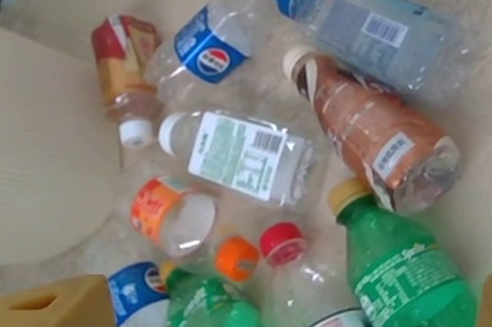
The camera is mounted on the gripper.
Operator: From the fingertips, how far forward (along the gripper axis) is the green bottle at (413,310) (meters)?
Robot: Along the tool axis, the green bottle at (413,310) sits beyond the tool tip by 0.16 m.
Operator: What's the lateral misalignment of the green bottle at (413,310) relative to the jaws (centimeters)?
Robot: The lateral move that lines the hand up with the green bottle at (413,310) is 6 cm to the right.
